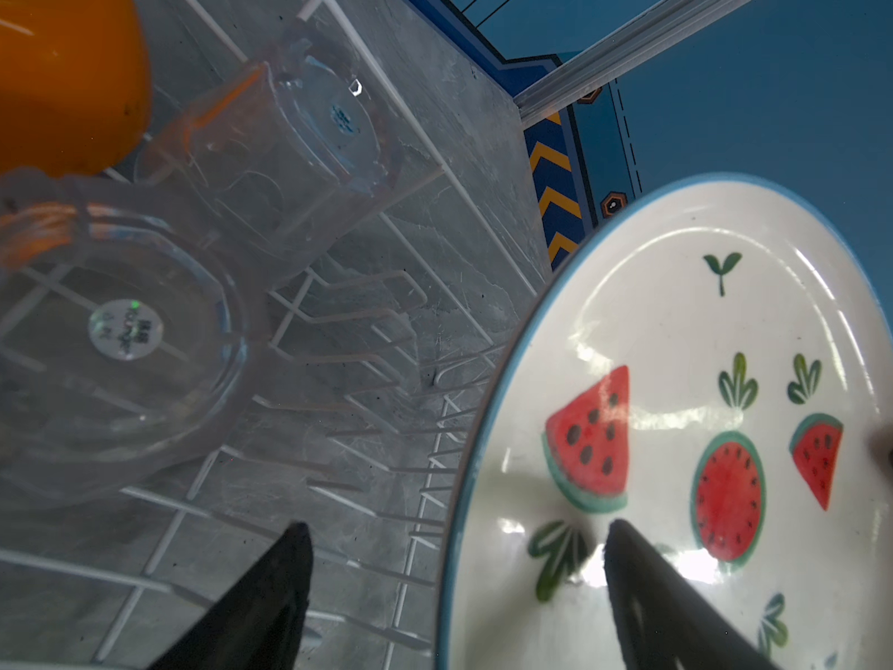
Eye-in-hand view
Input: The round white sticker is on the left or the right of the end effector?
Output: To grasp the round white sticker, the jaws have to slide left.
Input: Along the approach axis only, how far from the fingertips to the round white sticker?
Output: In the pointing direction, the distance still to close between the jaws and the round white sticker is 1.8 centimetres.
